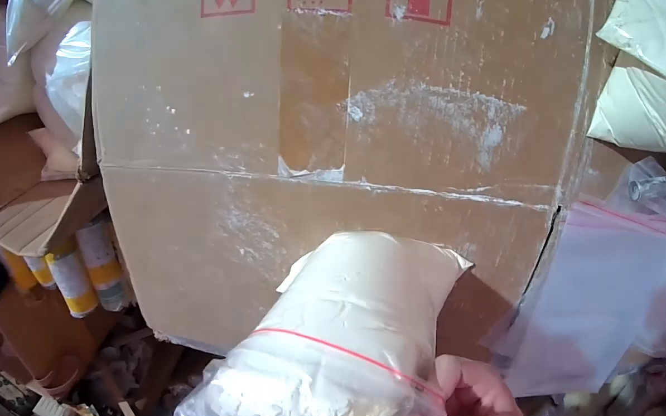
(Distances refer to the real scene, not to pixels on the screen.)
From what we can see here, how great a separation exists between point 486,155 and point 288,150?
16.5 centimetres

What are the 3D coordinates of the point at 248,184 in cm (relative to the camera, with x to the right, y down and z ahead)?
(-7.4, -2.1, 29.7)

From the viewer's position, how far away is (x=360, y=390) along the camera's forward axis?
16.0cm

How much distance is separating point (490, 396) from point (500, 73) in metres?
0.24

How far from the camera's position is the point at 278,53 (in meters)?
0.25

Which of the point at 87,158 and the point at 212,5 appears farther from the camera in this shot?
the point at 87,158

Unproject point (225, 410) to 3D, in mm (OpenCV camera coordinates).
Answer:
(-63, 117, 169)

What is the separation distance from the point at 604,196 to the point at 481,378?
0.22 metres

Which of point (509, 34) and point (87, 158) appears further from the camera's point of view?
point (87, 158)

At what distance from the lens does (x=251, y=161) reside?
285 mm

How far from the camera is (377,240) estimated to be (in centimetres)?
26.3

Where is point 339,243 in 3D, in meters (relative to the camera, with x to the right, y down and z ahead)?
(0.005, 0.027, 0.266)

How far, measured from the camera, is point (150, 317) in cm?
40.4

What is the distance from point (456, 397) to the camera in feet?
0.64

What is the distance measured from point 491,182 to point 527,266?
10.7 centimetres

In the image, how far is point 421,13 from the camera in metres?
0.22

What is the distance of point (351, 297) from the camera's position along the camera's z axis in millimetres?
206

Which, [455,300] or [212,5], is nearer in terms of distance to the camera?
[212,5]

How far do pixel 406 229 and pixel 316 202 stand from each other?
0.272 feet

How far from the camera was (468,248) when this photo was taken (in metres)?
0.30

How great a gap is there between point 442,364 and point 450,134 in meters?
0.17
